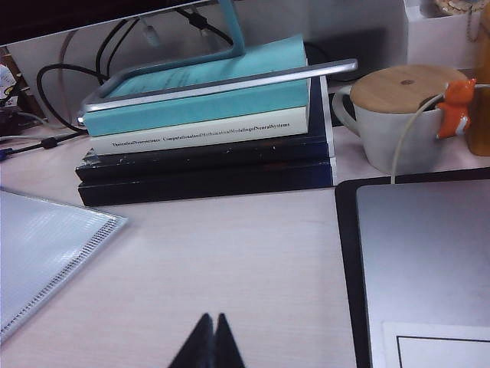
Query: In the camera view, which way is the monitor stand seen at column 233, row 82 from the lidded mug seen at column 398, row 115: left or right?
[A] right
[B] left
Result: B
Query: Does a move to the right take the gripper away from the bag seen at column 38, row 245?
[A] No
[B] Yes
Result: B
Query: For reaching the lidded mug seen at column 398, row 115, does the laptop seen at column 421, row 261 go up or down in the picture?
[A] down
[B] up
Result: B
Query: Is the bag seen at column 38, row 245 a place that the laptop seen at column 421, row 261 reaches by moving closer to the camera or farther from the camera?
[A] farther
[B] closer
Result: A
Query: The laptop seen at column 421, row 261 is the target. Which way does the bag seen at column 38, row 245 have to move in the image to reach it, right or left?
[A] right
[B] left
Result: A
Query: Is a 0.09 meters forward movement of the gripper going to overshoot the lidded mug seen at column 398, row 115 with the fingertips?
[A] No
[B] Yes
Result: A
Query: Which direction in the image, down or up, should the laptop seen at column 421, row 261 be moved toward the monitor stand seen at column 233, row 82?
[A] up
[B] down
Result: A
